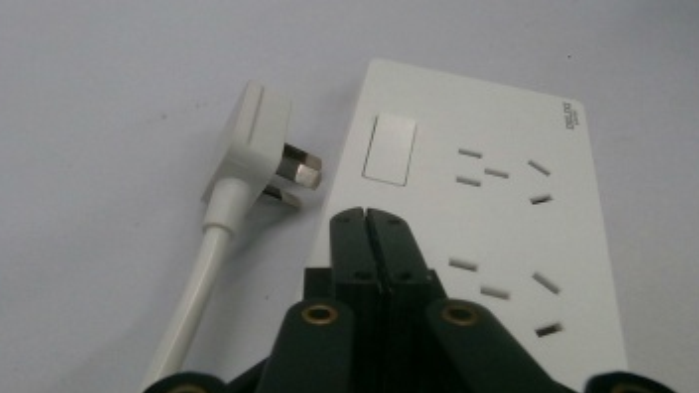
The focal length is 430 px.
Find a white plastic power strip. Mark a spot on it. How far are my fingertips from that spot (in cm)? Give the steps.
Where the fingertips would meet: at (356, 251), depth ~ 11.4 cm
White plastic power strip: at (467, 155), depth ~ 14.4 cm
Forward = object depth - fingertip depth = 14.4 - 11.4 = 3.0 cm
Right of the fingertips ~ 4.0 cm
Down from the fingertips ~ -3.0 cm
Total distance = sqrt(forward**2 + right**2 + down**2) = sqrt(3.0**2 + 4.0**2 + (-3.0)**2) = 5.8 cm
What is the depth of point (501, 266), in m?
0.121
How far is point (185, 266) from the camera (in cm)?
14.1
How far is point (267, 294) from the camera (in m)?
0.138
